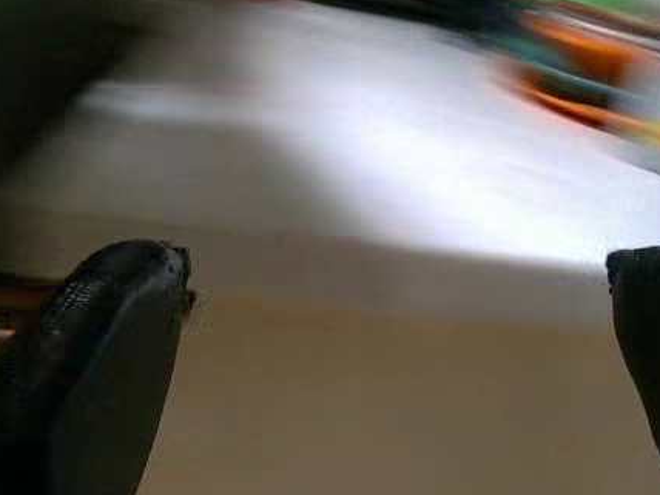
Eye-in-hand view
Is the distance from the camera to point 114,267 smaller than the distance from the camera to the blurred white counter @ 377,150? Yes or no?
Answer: yes
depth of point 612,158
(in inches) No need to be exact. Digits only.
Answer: 16
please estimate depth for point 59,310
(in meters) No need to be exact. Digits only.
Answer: 0.07
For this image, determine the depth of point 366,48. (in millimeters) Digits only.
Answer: 691
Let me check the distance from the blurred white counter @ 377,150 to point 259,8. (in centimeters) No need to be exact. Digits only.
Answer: 54
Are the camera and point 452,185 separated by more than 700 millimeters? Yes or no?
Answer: no
